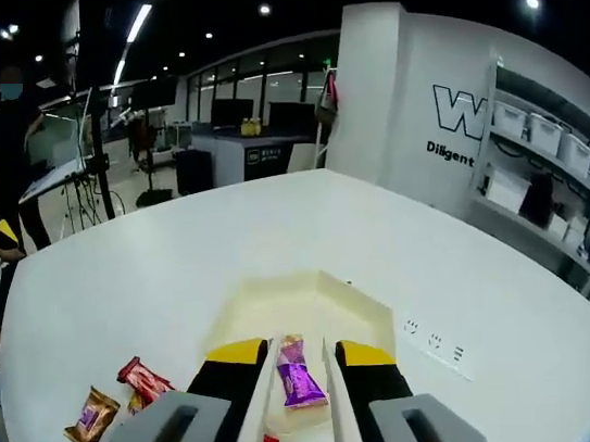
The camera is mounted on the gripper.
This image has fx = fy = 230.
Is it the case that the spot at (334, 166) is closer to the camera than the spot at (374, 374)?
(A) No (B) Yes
(A) No
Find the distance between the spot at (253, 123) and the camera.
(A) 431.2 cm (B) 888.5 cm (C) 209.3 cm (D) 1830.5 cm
(C) 209.3 cm
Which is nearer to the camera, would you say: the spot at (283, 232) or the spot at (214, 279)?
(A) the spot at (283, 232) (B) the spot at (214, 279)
(B) the spot at (214, 279)
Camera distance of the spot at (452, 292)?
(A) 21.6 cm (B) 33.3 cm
(B) 33.3 cm
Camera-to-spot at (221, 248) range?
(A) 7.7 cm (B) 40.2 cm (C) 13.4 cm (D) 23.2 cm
(B) 40.2 cm
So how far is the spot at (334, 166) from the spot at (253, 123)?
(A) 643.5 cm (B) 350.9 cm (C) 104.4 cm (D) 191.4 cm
(C) 104.4 cm
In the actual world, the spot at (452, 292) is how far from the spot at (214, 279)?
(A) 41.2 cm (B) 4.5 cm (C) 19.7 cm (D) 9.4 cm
(A) 41.2 cm
